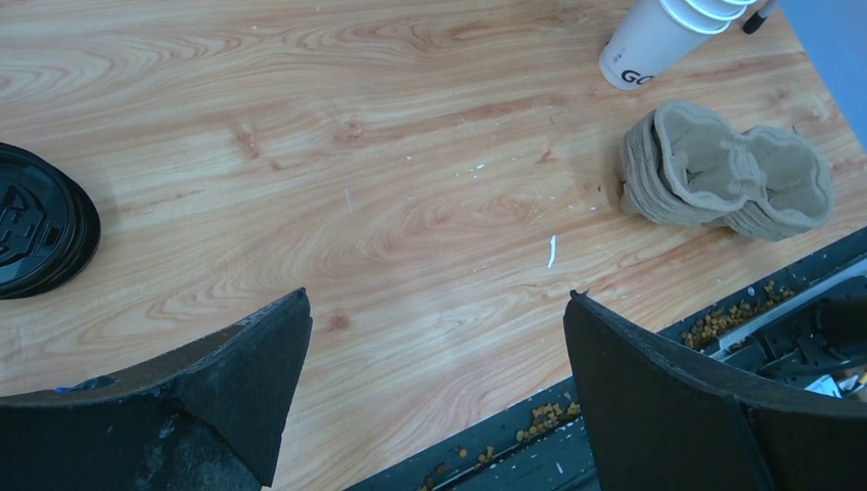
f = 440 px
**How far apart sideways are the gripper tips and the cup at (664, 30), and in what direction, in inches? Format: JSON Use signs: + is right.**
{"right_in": 8.4}

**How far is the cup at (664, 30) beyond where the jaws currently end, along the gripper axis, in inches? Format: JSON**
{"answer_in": 13.7}

